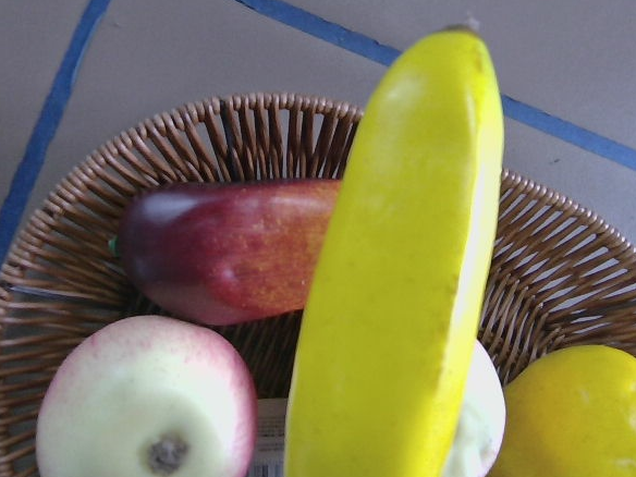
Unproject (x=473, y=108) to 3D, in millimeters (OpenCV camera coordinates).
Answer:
(37, -31, 119)

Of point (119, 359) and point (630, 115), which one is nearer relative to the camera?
point (119, 359)

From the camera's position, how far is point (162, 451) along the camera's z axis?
0.544 feet

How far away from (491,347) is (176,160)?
0.578ft

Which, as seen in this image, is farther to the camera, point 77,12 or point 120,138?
point 77,12

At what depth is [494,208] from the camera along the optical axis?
0.398 ft

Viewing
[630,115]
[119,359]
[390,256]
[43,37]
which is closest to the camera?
[390,256]

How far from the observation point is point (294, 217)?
0.189m

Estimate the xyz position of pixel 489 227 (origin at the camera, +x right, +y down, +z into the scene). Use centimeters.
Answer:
(4.0, -0.3, 11.9)

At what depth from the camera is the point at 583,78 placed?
270 millimetres

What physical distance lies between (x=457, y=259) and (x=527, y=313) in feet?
0.551

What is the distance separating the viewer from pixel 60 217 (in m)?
0.201

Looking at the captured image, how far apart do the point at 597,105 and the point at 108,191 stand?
0.250 metres

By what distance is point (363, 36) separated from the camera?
256 mm

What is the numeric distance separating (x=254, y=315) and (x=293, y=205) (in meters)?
0.045

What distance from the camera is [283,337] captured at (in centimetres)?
23.6

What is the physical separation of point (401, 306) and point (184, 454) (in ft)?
0.328

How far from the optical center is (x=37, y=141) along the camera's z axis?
0.780 ft

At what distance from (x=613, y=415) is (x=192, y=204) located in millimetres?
178

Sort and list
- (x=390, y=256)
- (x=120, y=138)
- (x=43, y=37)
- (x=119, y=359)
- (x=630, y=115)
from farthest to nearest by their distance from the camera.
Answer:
(x=630, y=115)
(x=43, y=37)
(x=120, y=138)
(x=119, y=359)
(x=390, y=256)

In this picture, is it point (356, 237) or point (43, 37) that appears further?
point (43, 37)

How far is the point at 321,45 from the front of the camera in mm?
254

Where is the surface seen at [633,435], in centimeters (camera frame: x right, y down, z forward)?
(11.8, 7.4, 18.9)
